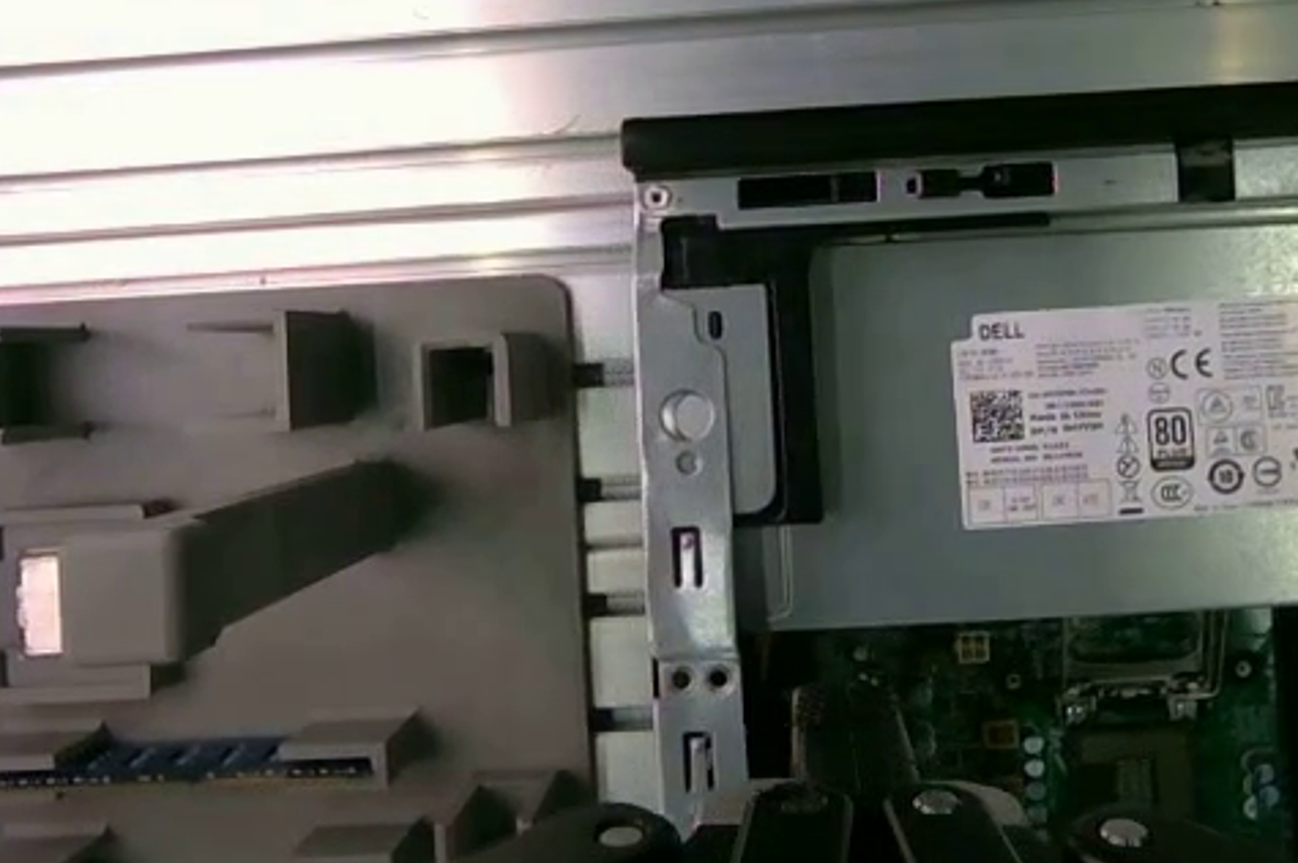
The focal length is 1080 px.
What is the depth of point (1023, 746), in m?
0.347
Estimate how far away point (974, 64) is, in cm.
37.6
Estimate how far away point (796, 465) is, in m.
0.204
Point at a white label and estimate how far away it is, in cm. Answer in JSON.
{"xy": [1146, 411], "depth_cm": 21.3}
